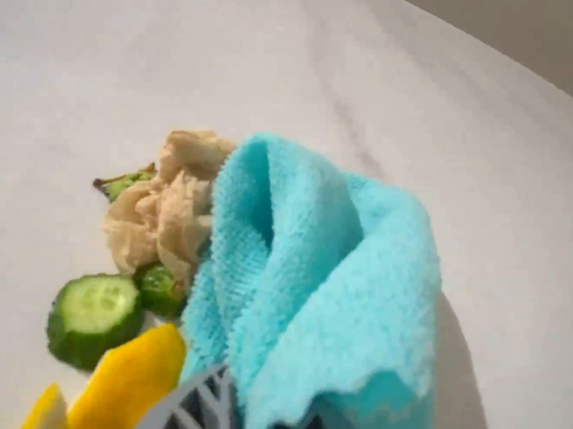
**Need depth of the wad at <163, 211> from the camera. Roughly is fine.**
The distance from the camera to the wad at <163, 211> is 13cm.

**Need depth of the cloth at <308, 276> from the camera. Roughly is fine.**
The distance from the camera to the cloth at <308, 276> is 10cm.

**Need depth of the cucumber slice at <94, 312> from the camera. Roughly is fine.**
The distance from the camera to the cucumber slice at <94, 312> is 11cm.

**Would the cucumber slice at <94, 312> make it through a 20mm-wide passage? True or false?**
false

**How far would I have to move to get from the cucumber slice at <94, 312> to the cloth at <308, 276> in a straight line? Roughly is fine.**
A string stretched from the cucumber slice at <94, 312> to the cloth at <308, 276> would measure 6cm.

